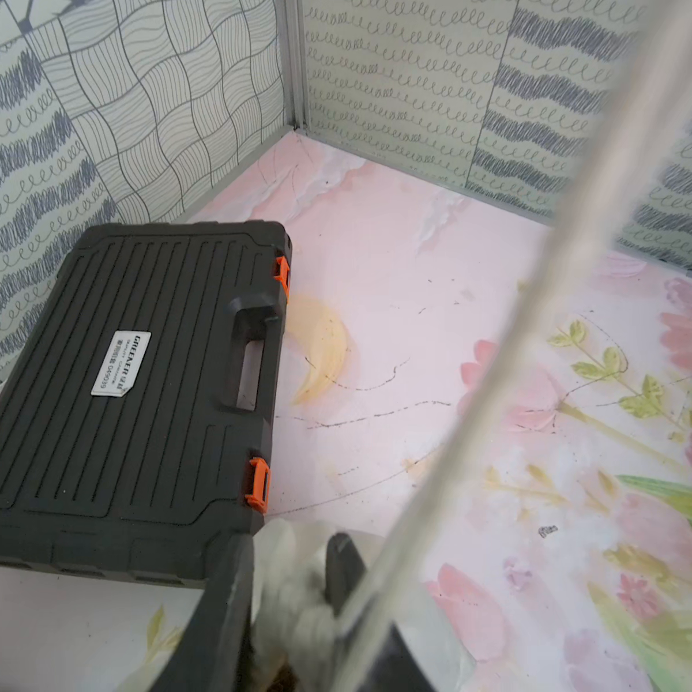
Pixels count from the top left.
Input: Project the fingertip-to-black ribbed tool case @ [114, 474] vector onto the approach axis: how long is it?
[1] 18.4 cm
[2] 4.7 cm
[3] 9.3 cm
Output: [1]
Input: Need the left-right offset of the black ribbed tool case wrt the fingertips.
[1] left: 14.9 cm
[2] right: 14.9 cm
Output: [1]
